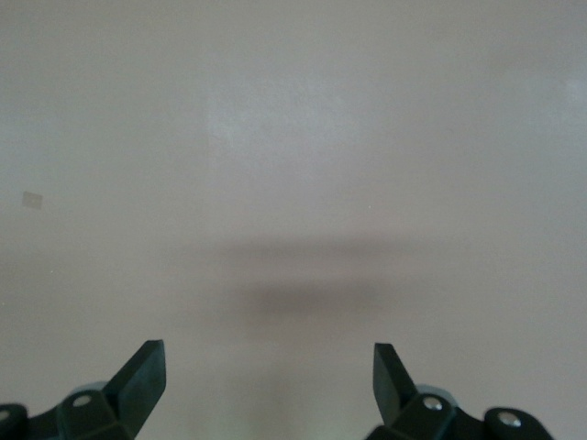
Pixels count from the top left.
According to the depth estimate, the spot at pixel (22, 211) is 555 millimetres from the camera.
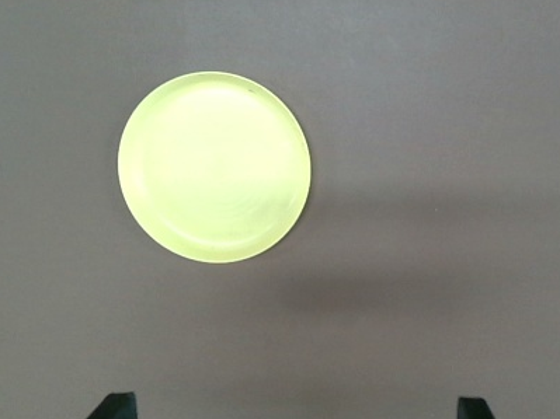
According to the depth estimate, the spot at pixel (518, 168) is 517 millimetres from the camera.
